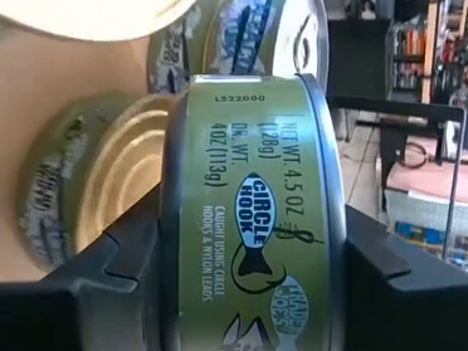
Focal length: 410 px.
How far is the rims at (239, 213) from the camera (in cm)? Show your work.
True span: about 3.5 cm
Opposite edges: (161, 213), (344, 213)
Span in pixels = 344 - 161 = 183 px
Distance = focal length * true span / span in pixels = 410 * 3.5 / 183 = 7.8 cm
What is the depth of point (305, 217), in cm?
7.7
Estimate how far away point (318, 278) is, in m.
0.07
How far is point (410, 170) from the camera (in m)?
4.30
